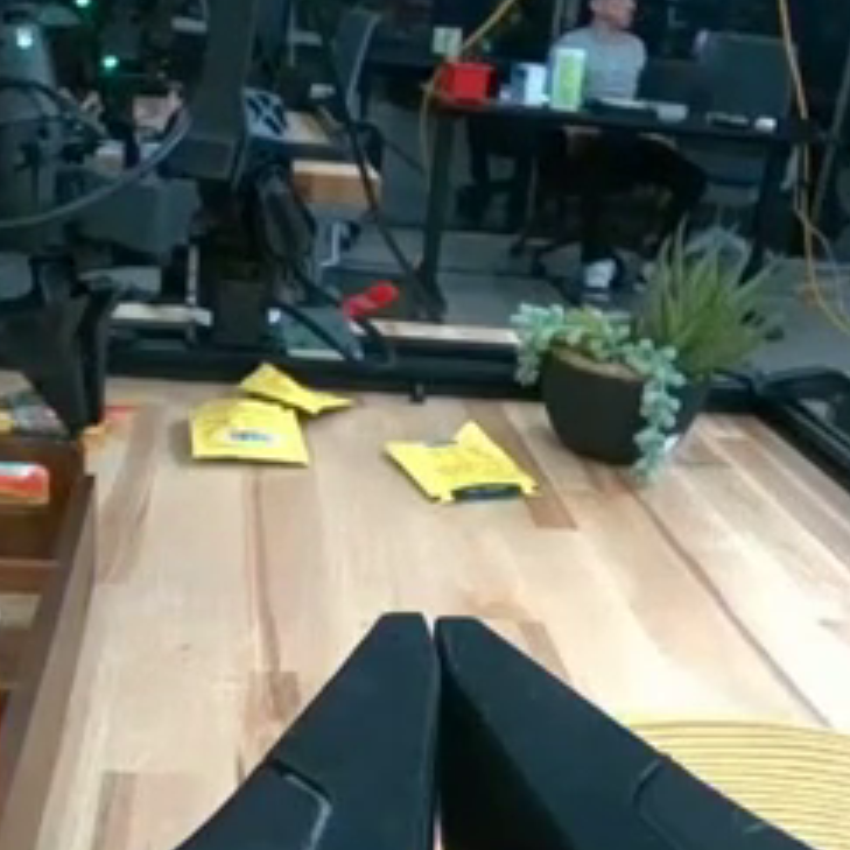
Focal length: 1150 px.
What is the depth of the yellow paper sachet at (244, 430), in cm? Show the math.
Real size: about 6.2 cm
Edges: (190, 428), (298, 433)
Size in the image = sqrt((298 - 190)^2 + (433 - 428)^2) = 108 px
Distance = focal length * real size / size in the image = 1150 * 6.2 / 108 = 66.0 cm
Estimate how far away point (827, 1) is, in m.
4.376
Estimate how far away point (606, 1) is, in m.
4.046
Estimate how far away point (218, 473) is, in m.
0.613
